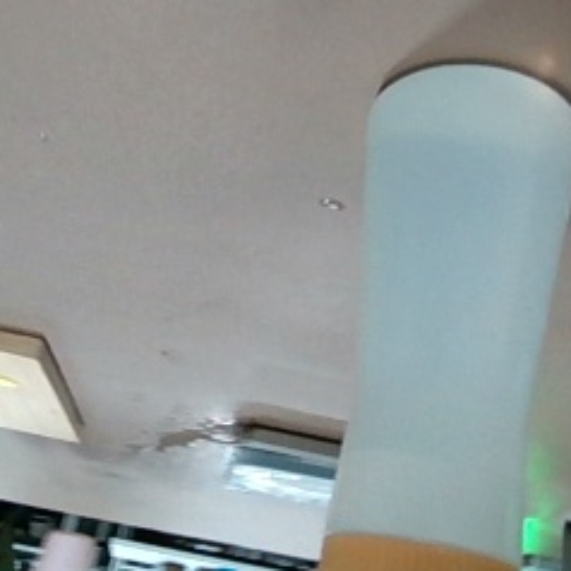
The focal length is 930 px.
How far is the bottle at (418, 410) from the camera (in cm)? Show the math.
Actual span: about 4.8 cm
Edge pixels: (356, 404), (528, 423)
Apparent span = sqrt((528 - 356)^2 + (423 - 404)^2) = 173 px
Depth = focal length * actual span / apparent span = 930 * 4.8 / 173 = 25.8 cm
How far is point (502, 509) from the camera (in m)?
0.241
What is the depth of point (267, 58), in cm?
30.1
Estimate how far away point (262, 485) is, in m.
0.854
